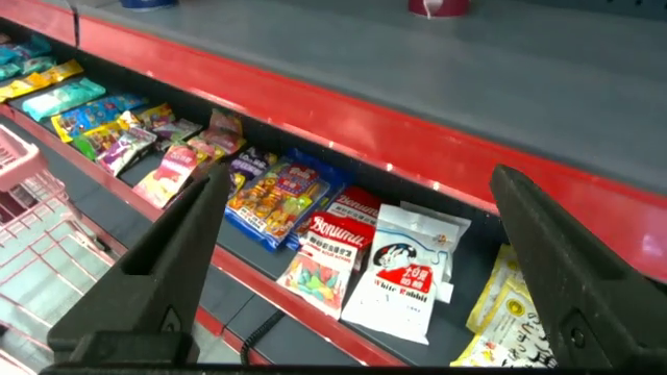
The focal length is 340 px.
- What is the depth value of pixel <522, 193>? Reply in plain English.
- Close to 11.1 centimetres.
- Work out how far pixel <257, 314> is from the camera's viewpoint. Reply in plain English.
- Roughly 99.6 centimetres.
- Find the distance between pixel <93, 220> and pixel <431, 36>. Reply in plain English.
- Close to 138.6 centimetres.
- I want to know how far pixel <431, 36> is from the camera. Reply in plain English.
- Maybe 33.7 centimetres.
